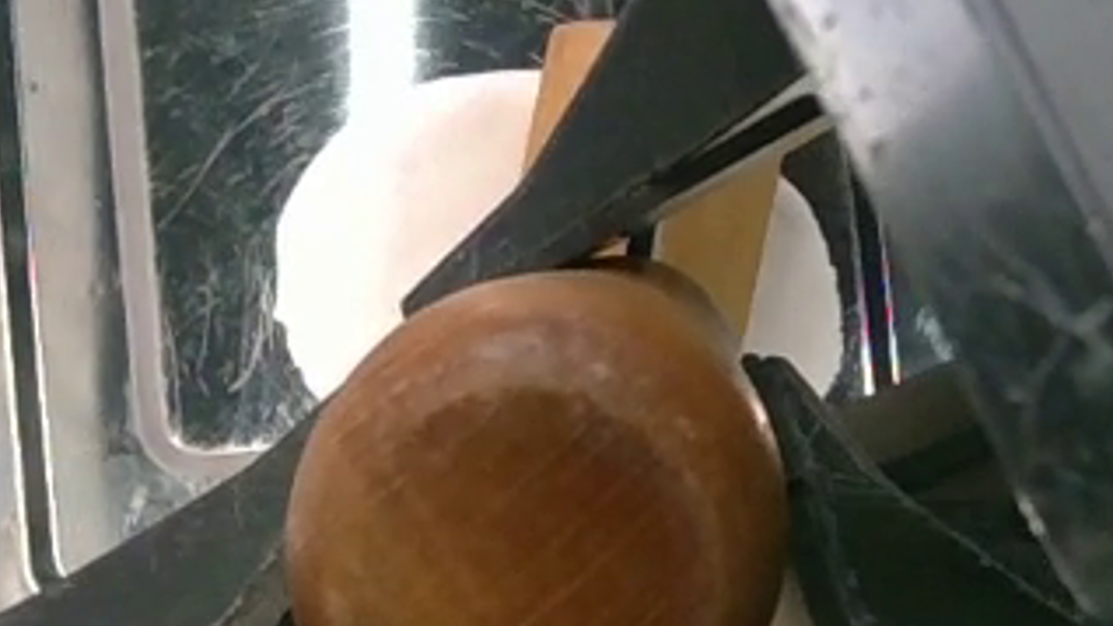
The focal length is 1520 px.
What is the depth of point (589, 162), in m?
0.15
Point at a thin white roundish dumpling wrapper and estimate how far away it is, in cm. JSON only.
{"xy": [411, 169], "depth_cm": 26.9}
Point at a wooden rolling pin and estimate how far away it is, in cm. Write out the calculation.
Position in the image: (537, 526)
Edges: (300, 485), (780, 474)
Size in the image = √((780 − 300)² + (485 − 474)²) = 480 px
True size ≈ 3.0 cm
Depth = focal length × true size ÷ size in the image = 1520 × 3.0 ÷ 480 = 9.5 cm
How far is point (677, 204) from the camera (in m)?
0.15
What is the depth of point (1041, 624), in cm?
8.2
